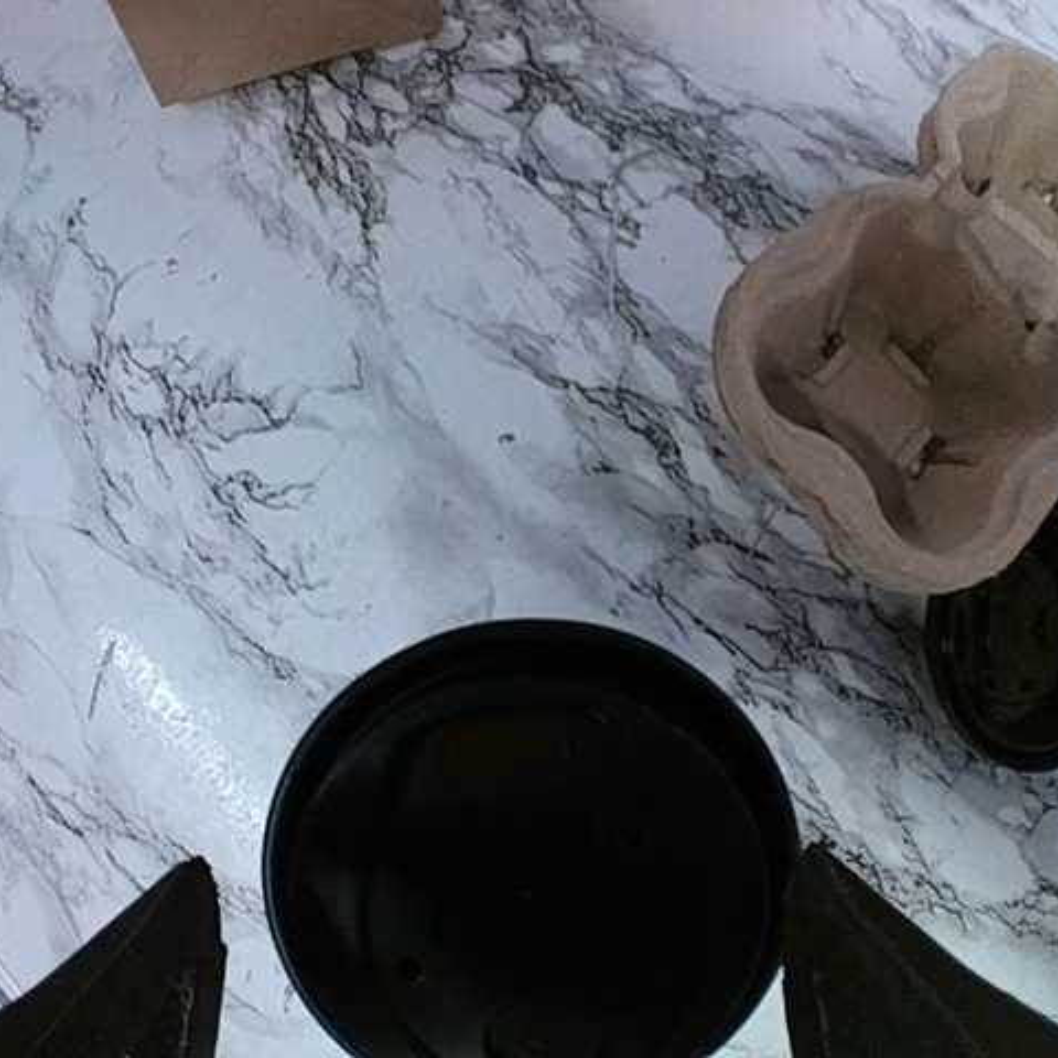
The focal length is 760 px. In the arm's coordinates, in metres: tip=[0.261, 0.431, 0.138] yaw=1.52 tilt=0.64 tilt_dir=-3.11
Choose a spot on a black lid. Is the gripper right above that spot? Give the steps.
Black lid: at (530, 847)
Spot straight below the gripper: (503, 907)
Error right in the picture ≈ 0.004 m
Error up in the picture ≈ 0.009 m
Picture right, in the arm's axes = (cos(yaw), sin(yaw)) = (cos(1.52), sin(1.52)) = (0.051, 0.999)
Picture up, in the arm's axes = (-sin(yaw), cos(yaw)) = (-0.999, 0.051)
Move = error right · picture right + error up · picture up = 0.004 · (0.051, 0.999) + 0.009 · (-0.999, 0.051) = (-0.009, 0.004) m
Goal = tip + move = (0.261, 0.431) + (-0.009, 0.004) = (0.252, 0.435) m
Distance to move = √((-0.009)² + 0.004²) = 0.010 m
Lined up (within 0.02 m)? 0.010 < 0.02, so yes
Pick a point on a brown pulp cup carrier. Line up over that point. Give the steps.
Brown pulp cup carrier: at (902, 342)
Spot straight below the gripper: (503, 907)
Error right in the picture ≈ 0.126 m
Error up in the picture ≈ 0.130 m
Picture right, in the arm's axes = (cos(yaw), sin(yaw)) = (cos(1.52), sin(1.52)) = (0.051, 0.999)
Picture up, in the arm's axes = (-sin(yaw), cos(yaw)) = (-0.999, 0.051)
Move = error right · picture right + error up · picture up = 0.126 · (0.051, 0.999) + 0.130 · (-0.999, 0.051) = (-0.123, 0.133) m
Goal = tip + move = (0.261, 0.431) + (-0.123, 0.133) = (0.138, 0.564) m
Distance to move = √((-0.123)² + 0.133²) = 0.181 m
Lined up before the move (within 0.02 m)? 0.181 ≥ 0.02, so no
